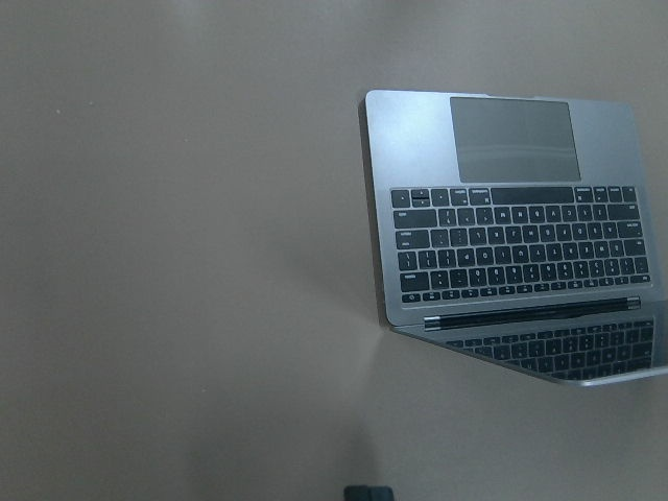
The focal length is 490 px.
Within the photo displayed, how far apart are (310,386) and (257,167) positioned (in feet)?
0.608

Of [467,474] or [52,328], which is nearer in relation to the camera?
[52,328]

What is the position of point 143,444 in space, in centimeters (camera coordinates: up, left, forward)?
(-13.9, 13.9, 35.2)

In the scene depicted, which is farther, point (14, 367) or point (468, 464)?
point (468, 464)

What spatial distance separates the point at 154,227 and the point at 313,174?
137 millimetres

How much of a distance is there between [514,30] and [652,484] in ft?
1.551

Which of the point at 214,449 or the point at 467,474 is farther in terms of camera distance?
the point at 467,474

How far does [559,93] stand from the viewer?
1.662ft

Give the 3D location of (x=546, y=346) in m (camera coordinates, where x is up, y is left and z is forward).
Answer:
(-0.058, -0.132, 0.302)

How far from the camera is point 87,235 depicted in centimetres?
36.3

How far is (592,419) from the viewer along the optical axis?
458 millimetres

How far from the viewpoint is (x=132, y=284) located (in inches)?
14.41

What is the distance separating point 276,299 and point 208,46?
0.724 ft

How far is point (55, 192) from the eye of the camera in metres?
0.361

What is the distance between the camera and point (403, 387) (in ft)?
1.352

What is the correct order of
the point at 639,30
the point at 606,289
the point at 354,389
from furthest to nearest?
1. the point at 639,30
2. the point at 606,289
3. the point at 354,389

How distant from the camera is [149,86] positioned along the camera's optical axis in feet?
1.284

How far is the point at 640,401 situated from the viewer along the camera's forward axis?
0.476m

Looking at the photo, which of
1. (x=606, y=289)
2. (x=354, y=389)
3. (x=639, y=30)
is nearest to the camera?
(x=354, y=389)

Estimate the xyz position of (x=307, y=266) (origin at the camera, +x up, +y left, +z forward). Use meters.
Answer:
(-0.011, 0.023, 0.405)

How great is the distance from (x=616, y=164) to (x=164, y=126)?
1.452 ft

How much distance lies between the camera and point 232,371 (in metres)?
0.376

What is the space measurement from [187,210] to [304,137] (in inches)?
4.64
